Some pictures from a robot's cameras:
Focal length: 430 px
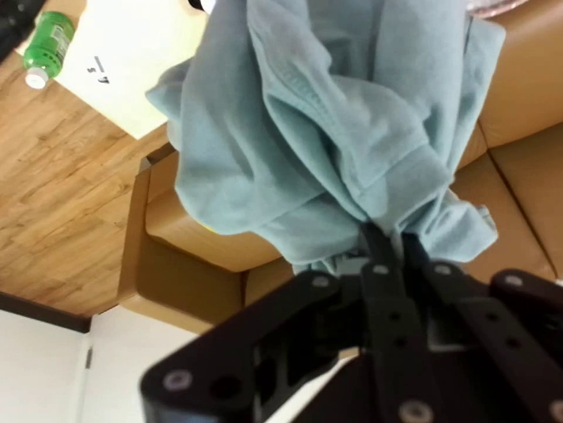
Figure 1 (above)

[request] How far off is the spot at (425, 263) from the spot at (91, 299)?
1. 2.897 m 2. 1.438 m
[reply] 1
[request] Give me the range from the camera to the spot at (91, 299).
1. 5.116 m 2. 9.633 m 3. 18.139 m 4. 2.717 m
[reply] 4
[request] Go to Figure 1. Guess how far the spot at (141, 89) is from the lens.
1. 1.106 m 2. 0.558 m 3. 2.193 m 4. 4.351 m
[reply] 1
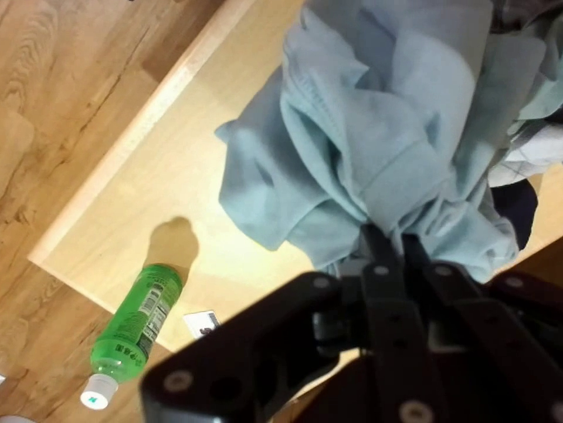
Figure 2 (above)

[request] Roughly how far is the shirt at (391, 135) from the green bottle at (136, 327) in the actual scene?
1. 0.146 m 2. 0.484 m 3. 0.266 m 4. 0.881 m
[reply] 2
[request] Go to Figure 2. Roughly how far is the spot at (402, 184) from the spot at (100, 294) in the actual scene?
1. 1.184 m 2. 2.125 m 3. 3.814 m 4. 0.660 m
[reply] 4
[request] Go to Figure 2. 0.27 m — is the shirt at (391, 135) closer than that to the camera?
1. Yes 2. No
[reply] 1
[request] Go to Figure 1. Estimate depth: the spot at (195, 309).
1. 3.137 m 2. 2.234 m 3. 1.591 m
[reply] 3
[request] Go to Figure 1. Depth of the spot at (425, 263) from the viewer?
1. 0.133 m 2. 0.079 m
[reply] 1
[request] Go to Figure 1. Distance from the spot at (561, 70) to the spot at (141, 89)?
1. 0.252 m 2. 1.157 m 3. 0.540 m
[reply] 2
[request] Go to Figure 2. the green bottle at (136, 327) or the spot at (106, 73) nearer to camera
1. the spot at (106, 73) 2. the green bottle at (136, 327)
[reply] 2
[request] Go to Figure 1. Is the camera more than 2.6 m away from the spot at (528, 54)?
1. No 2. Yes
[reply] 1
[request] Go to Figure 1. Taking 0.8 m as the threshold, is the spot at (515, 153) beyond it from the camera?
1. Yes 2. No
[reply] 1
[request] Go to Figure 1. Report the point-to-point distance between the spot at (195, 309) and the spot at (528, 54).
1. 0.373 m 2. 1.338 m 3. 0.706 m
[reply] 2
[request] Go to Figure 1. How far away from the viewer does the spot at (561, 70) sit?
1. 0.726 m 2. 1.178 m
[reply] 2
